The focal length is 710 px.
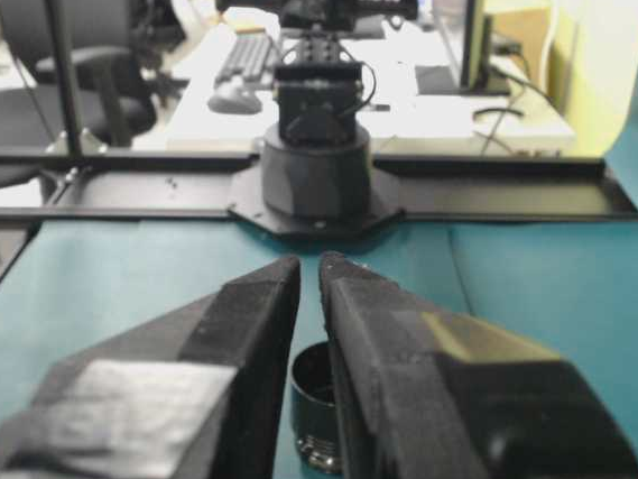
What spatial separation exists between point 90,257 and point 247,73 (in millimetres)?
784

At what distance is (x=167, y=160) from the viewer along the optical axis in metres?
0.974

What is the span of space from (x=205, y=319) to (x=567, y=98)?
1981mm

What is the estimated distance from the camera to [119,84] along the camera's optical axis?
210.3 cm

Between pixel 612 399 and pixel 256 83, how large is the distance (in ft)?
3.332

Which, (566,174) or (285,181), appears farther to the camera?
(566,174)

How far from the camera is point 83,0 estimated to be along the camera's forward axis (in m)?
2.022

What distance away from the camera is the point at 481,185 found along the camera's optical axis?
3.051ft

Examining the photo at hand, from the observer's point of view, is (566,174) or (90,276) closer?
(90,276)

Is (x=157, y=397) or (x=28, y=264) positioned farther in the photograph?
(x=28, y=264)

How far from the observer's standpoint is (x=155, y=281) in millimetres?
708

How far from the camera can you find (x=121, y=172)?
38.20 inches

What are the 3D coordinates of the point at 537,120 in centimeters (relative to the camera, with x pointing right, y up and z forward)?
(38.7, 21.2, 124.2)

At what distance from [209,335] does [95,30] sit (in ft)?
7.038

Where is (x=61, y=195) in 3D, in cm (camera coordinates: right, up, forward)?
(-32.5, 5.5, 89.5)

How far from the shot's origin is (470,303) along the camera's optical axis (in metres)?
0.674

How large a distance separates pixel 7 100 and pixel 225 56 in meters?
0.946

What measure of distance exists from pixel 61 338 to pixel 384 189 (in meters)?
0.428

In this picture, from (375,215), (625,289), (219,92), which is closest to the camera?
(625,289)

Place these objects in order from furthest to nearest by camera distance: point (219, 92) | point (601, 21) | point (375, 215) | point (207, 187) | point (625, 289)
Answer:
point (601, 21), point (219, 92), point (207, 187), point (375, 215), point (625, 289)

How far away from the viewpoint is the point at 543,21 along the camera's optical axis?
1.907 meters

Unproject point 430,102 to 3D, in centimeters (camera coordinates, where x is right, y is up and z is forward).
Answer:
(20.7, 25.6, 131.9)

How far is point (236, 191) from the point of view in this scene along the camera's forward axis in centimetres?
85.6
